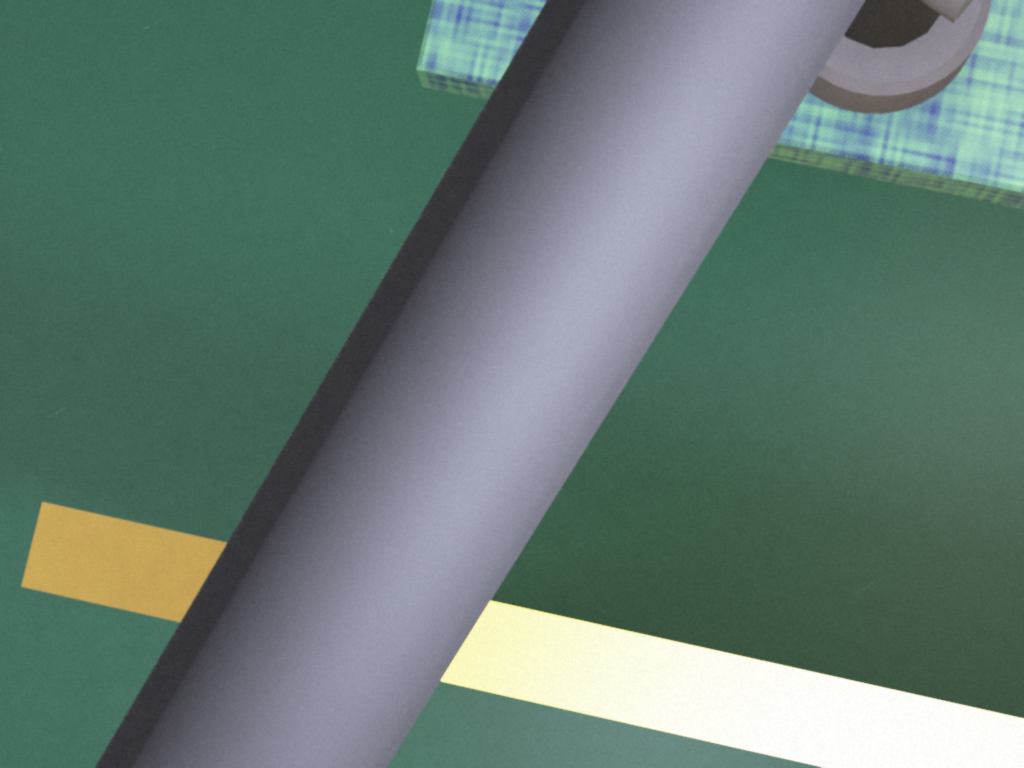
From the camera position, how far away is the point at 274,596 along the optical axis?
1.263 feet

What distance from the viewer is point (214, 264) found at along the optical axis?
156.0cm

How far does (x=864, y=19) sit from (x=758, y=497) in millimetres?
772

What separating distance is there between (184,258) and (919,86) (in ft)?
2.798

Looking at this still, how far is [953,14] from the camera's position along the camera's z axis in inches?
27.34

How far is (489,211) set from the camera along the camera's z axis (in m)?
0.370

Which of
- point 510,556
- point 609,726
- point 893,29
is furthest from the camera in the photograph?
point 609,726

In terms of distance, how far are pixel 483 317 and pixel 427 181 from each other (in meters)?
1.200

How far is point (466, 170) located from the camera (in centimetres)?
37.7

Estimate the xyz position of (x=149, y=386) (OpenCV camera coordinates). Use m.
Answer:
(-0.265, 0.002, 1.551)

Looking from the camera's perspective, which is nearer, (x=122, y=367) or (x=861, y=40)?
(x=861, y=40)

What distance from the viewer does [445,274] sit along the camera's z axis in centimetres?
37.4

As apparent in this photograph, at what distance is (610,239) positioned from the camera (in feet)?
1.203

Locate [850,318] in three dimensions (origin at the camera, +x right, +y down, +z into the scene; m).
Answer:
(0.245, -0.047, 1.533)

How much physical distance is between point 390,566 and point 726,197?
8.9 cm

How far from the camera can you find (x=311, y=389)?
1545 millimetres

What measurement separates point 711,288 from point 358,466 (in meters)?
1.178

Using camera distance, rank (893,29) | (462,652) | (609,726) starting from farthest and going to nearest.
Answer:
(609,726) > (893,29) > (462,652)

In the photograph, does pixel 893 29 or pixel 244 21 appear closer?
pixel 893 29

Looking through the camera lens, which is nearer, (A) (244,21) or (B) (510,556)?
(B) (510,556)

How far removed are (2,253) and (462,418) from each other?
49.42 inches

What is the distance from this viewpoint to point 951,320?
5.017 feet

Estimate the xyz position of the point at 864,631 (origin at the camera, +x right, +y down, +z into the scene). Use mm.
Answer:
(250, 175, 1504)
